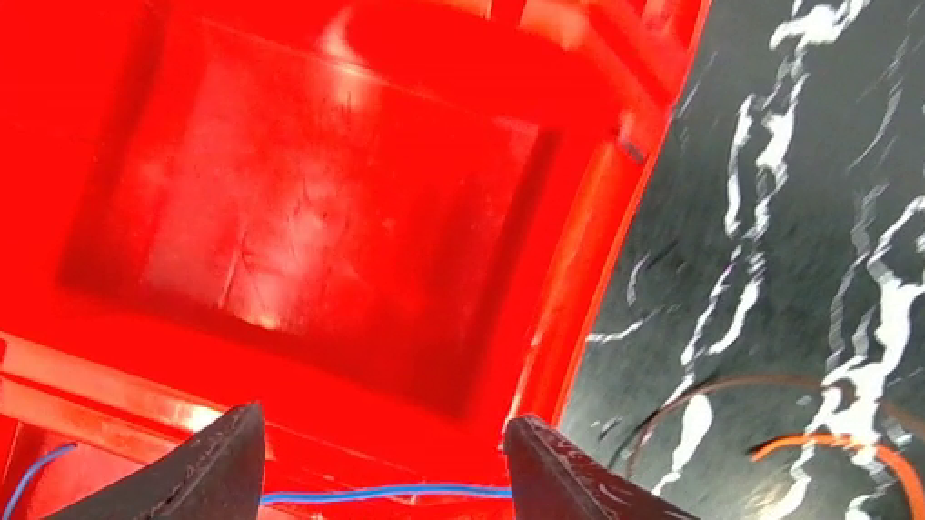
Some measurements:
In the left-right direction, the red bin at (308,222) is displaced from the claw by 2.9 centimetres left.
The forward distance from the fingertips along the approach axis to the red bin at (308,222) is 10.0 centimetres.
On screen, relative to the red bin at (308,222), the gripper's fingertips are lower.
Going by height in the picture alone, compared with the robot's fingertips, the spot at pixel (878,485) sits lower.
